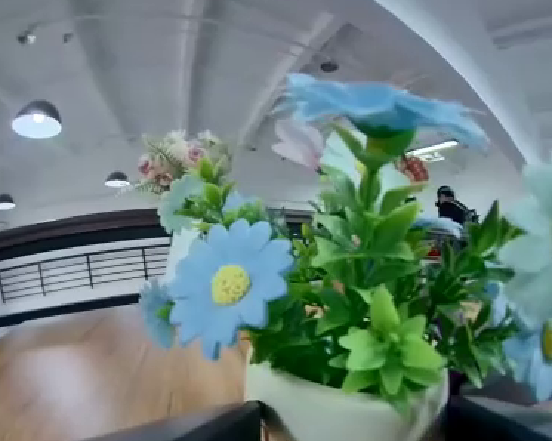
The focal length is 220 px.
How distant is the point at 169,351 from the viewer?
0.879 ft

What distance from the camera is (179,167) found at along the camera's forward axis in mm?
352

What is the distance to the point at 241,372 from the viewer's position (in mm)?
209

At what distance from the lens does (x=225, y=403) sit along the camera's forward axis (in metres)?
0.159

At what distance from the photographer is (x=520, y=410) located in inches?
1.12

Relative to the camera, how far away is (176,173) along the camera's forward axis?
0.360m

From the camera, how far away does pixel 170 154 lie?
340 millimetres

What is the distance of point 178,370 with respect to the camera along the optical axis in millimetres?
220

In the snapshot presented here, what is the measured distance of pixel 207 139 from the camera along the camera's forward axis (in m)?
0.409
